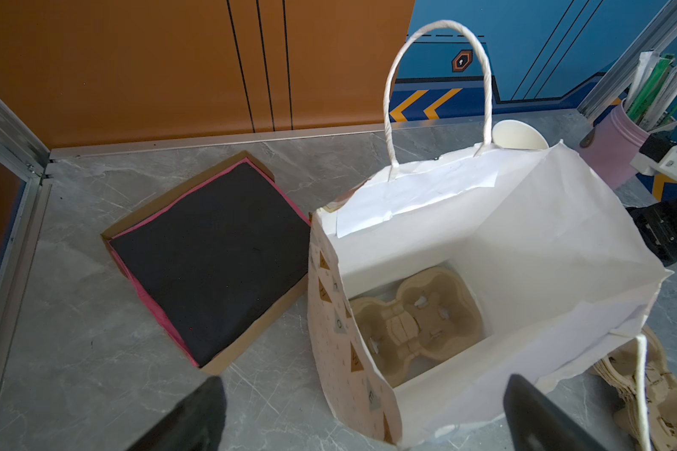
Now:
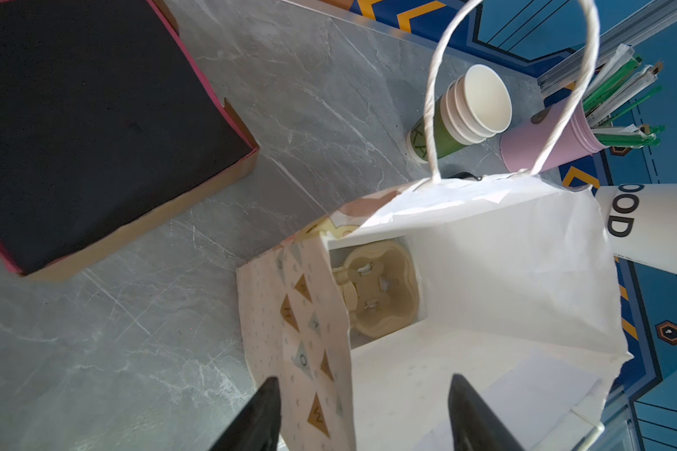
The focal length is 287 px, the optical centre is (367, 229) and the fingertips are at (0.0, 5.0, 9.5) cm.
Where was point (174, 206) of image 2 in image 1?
[285, 300]
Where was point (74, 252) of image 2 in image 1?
[226, 347]
